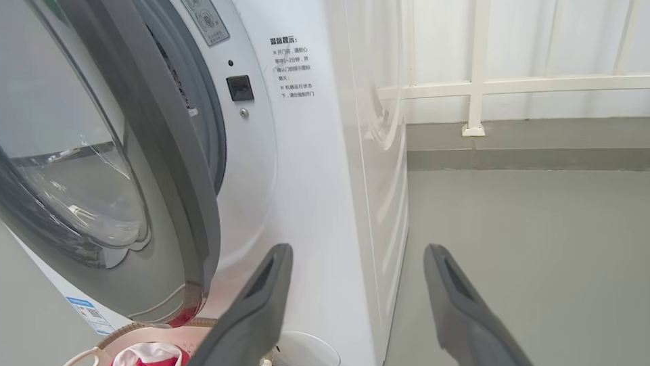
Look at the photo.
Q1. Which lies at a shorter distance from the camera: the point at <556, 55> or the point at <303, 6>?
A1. point at <303, 6>

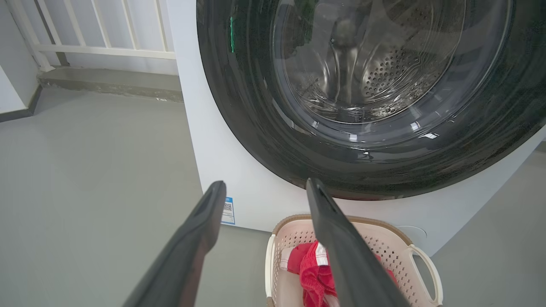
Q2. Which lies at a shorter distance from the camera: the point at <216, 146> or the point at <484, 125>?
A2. point at <484, 125>

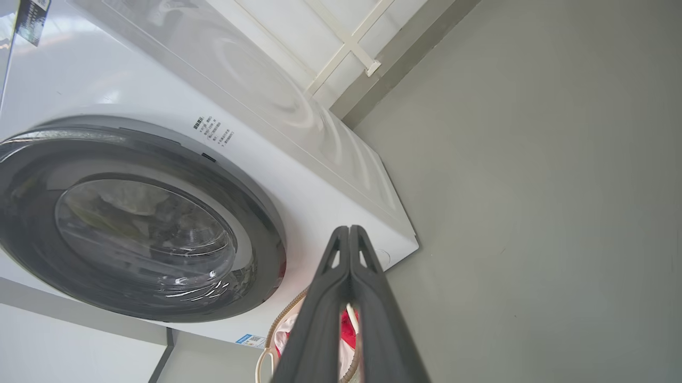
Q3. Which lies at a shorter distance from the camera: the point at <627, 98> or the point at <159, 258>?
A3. point at <627, 98>

